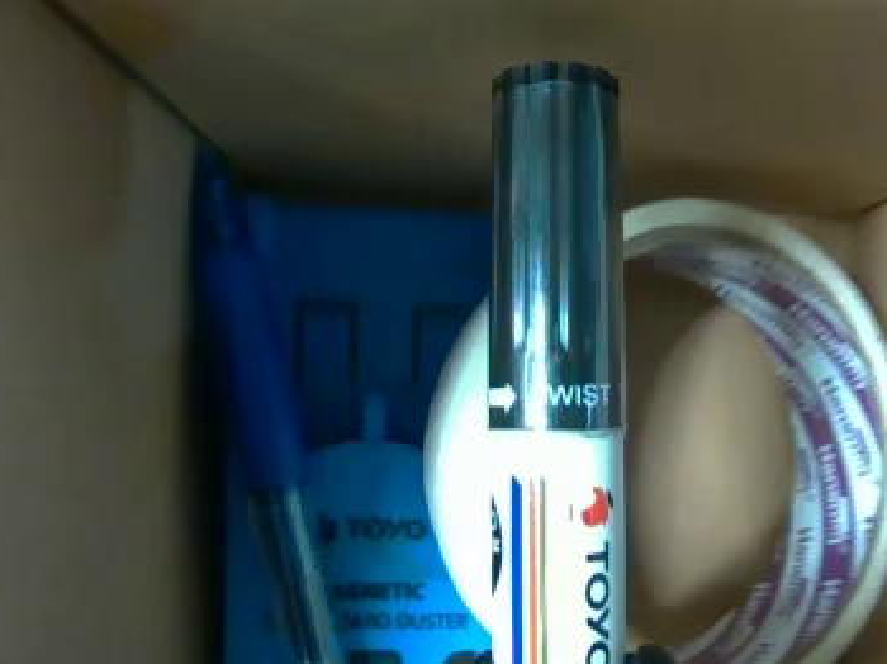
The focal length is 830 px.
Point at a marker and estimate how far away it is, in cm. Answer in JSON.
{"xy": [558, 277], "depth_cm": 8.4}
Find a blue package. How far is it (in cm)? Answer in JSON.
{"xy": [373, 269], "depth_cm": 15.8}
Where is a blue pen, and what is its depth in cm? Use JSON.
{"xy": [259, 399], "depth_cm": 13.8}
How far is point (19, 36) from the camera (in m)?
0.08
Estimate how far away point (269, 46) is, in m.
0.10
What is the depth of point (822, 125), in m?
0.12
